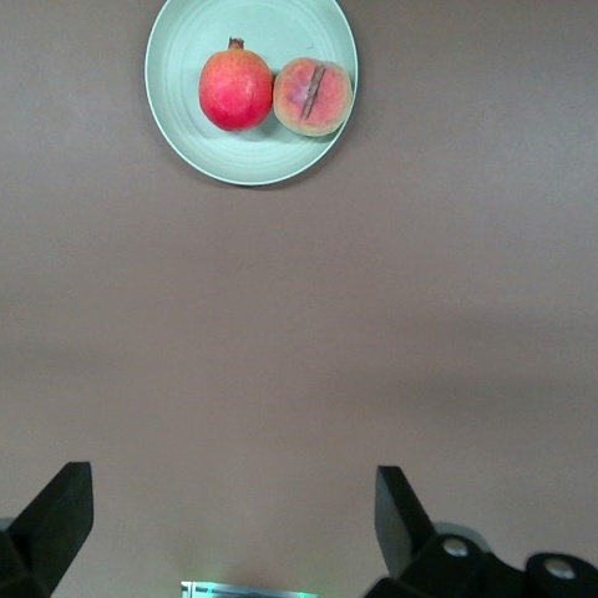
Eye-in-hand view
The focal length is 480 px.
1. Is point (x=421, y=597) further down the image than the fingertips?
yes
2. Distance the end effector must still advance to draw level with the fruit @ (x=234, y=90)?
approximately 34.1 cm
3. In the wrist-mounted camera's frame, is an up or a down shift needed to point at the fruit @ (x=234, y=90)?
up
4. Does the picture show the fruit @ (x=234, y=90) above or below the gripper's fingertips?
above
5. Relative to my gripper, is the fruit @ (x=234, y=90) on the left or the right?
left
